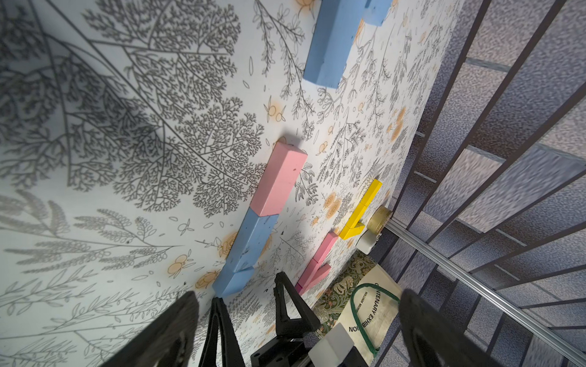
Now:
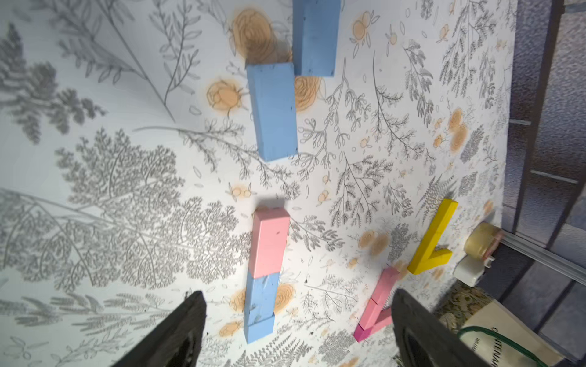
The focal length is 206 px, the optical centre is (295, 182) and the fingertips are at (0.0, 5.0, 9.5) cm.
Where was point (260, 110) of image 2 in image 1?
[335, 22]
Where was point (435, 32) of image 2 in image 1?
[419, 34]
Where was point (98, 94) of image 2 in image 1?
out of view
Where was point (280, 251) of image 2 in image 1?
[288, 190]
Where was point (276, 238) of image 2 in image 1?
[291, 175]
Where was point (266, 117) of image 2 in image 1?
[335, 33]
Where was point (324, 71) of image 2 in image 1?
[378, 17]
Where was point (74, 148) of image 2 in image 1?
out of view
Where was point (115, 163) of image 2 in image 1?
out of view
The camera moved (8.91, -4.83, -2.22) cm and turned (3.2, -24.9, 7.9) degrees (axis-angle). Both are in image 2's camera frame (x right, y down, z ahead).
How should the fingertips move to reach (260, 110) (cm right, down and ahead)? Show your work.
In image 1: (335, 22)
Lens distortion: small
Without the rotation = (335, 22) rotated by (-3.2, 24.9, -7.9) degrees = (412, 3)
Parallax in x = 412 - 260 = 152 px
Pixels from centre = 412 - 295 = 117 px
Depth = (focal length · move right - pixels from centre · move ahead) / parallax = (206 · 8.91 - 117 · (-2.22)) / 152 = (1835.46 - (-259.74)) / 152 = 2095.2 / 152 = 13.8 cm
Right of the camera ≈ -2.4 cm
Down from the camera ≈ -4.5 cm
From the fingertips = (right, down, depth) - fingertips = (-2.4, -4.5, 13.8) - (0.0, 5.0, 9.5) = (-2.4, -9.5, 4.3) cm
Would closing now pinch that exact spot? no
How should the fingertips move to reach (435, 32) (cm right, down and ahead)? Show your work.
In image 1: (419, 34)
Lens distortion: small
Without the rotation = (419, 34) rotated by (-3.2, 24.9, -7.9) degrees = (547, -41)
Parallax in x = 547 - 435 = 112 px
Pixels from centre = 547 - 295 = 252 px
Depth = (focal length · move right - pixels from centre · move ahead) / parallax = (206 · 8.91 - 252 · (-2.22)) / 112 = (1835.46 - (-559.44)) / 112 = 2394.9 / 112 = 21.4 cm
Right of the camera ≈ 14.5 cm
Down from the camera ≈ -14.5 cm
From the fingertips = (right, down, depth) - fingertips = (14.5, -14.5, 21.4) - (0.0, 5.0, 9.5) = (14.5, -19.5, 11.9) cm
Would closing now pinch that exact spot? no
